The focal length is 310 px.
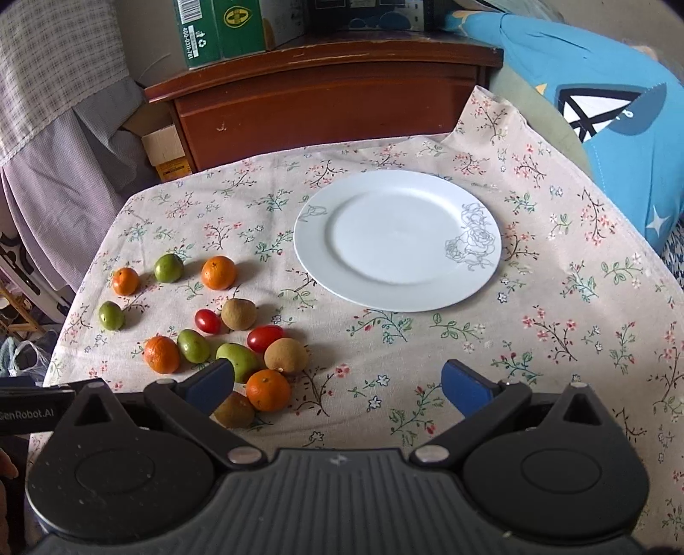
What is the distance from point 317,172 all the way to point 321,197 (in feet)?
0.237

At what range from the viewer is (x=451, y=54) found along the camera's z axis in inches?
12.23

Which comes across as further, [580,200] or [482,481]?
[580,200]

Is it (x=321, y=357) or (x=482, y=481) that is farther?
(x=321, y=357)

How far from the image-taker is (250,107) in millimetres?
375

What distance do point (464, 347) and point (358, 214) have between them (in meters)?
0.180

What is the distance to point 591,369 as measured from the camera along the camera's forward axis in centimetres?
19.4

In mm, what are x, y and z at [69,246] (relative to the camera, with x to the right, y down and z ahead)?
(-578, -87, 500)

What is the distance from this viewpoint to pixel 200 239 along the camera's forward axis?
1.134 feet

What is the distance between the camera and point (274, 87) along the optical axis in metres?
0.355

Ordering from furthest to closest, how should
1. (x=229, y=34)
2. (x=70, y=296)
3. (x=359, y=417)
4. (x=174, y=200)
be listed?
1. (x=70, y=296)
2. (x=174, y=200)
3. (x=229, y=34)
4. (x=359, y=417)

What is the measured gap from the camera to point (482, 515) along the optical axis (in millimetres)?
39

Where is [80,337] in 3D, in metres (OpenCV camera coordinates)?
(-0.284, 0.056, 0.264)

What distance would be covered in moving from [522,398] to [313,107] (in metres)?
0.425

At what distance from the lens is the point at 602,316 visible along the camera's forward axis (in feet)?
0.727

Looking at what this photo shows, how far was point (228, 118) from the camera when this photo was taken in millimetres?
384

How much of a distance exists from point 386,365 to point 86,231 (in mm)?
659

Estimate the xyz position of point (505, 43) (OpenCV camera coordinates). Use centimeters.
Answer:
(21.9, -31.8, 28.0)

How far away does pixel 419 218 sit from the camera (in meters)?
0.323

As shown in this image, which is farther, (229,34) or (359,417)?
(229,34)

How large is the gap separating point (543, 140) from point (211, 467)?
372mm

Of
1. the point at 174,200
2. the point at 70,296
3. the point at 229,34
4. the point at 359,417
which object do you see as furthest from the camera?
the point at 70,296

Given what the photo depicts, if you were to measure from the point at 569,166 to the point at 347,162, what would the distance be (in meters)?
0.276
